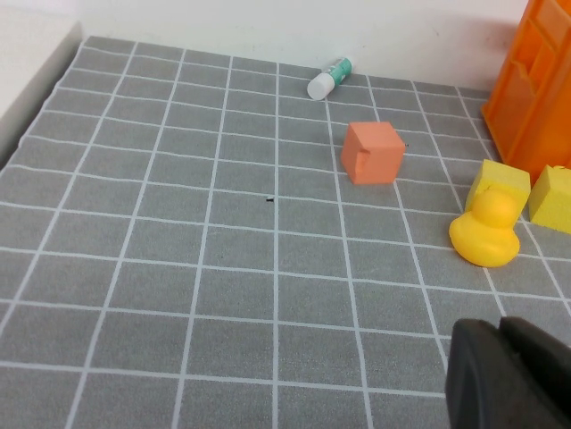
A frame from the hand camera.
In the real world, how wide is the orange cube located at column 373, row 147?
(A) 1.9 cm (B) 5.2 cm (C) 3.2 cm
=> B
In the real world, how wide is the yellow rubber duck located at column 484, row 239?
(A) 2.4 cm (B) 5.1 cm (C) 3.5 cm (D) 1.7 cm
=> B
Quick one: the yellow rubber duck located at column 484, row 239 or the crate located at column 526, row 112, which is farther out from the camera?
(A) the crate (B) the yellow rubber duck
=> A
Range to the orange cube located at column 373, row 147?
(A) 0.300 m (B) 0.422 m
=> B
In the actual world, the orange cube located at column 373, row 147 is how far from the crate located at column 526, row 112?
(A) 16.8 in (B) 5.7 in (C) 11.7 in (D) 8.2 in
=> B
